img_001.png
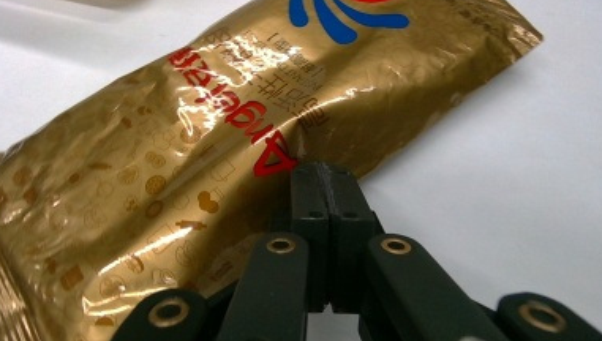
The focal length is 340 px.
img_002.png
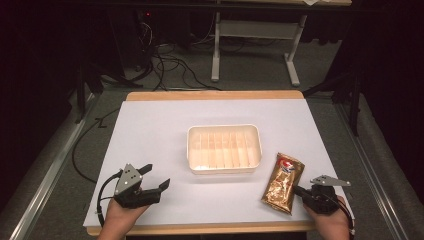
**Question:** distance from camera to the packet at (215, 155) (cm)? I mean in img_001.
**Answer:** 8.6 cm

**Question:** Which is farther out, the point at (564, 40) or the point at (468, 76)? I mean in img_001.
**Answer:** the point at (564, 40)

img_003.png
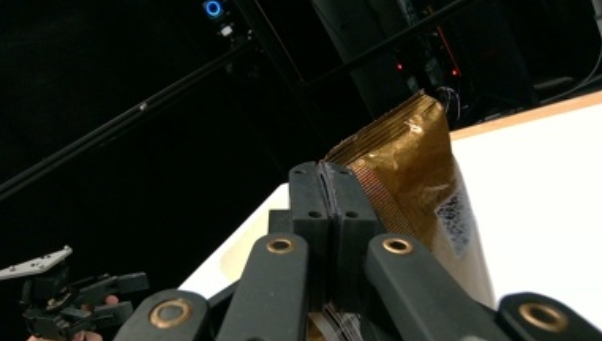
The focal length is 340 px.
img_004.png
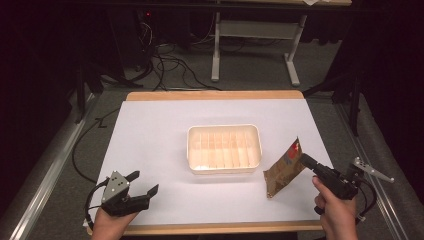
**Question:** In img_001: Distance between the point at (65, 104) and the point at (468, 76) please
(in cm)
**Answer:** 15.4 cm

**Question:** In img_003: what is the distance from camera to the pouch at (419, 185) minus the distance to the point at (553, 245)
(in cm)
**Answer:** -13.0 cm

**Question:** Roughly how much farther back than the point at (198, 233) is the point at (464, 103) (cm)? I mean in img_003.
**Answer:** 67.5 cm

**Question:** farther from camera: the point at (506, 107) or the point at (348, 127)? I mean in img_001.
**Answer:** the point at (506, 107)

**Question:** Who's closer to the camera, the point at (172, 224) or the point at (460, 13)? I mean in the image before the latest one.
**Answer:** the point at (460, 13)

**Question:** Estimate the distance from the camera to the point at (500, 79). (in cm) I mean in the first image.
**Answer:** 13.3 cm

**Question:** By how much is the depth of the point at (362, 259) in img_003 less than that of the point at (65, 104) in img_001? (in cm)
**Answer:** 6.2 cm

